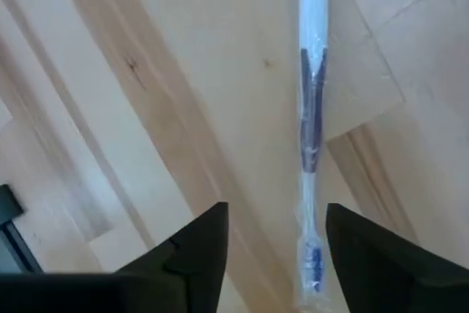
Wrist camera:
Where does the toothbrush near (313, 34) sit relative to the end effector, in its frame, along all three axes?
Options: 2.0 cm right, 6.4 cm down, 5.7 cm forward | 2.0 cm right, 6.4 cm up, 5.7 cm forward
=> 2.0 cm right, 6.4 cm up, 5.7 cm forward
